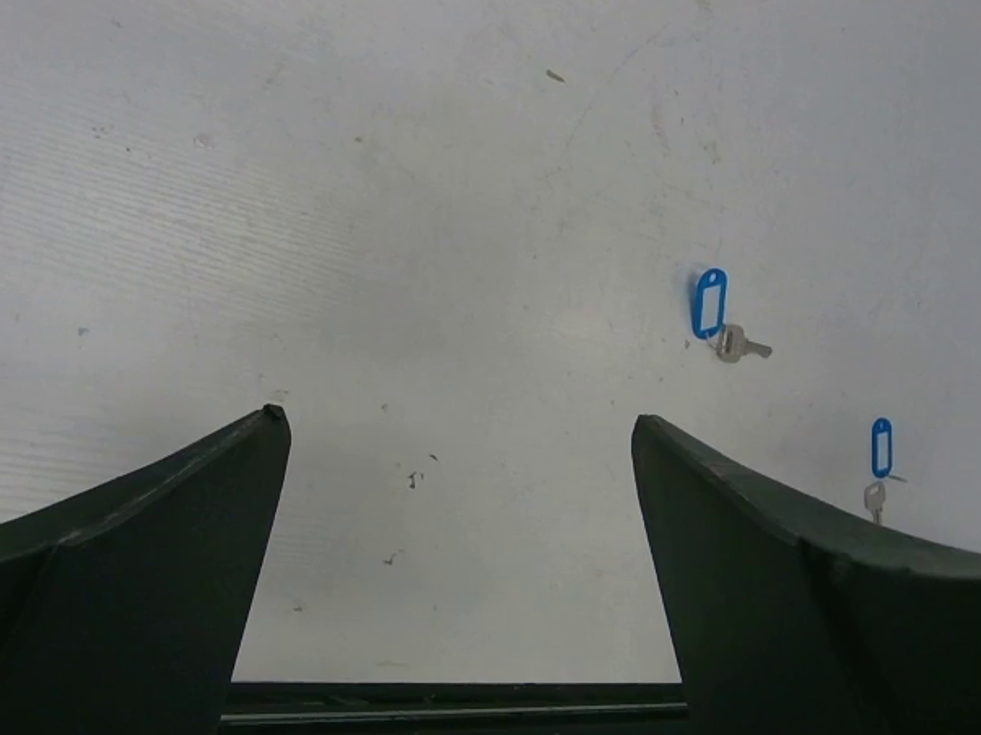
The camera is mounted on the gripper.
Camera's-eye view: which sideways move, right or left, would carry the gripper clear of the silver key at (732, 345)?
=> left
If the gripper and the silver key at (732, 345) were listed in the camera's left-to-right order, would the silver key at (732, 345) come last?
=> yes
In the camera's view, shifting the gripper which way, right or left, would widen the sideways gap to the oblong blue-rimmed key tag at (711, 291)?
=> left
